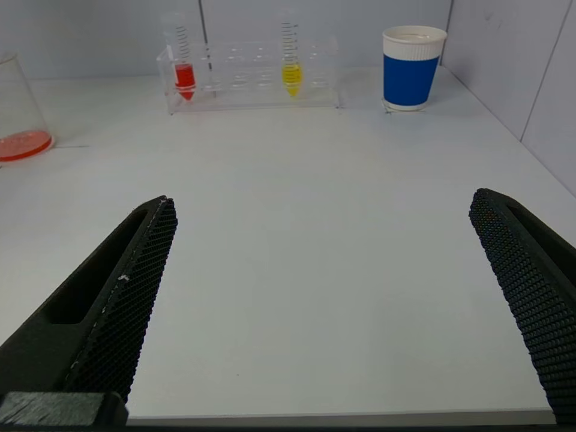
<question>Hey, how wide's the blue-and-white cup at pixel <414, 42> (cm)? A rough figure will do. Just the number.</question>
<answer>6</answer>
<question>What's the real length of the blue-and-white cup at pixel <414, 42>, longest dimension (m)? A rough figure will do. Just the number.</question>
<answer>0.11</answer>
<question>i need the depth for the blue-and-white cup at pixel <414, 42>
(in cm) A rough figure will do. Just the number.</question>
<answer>45</answer>
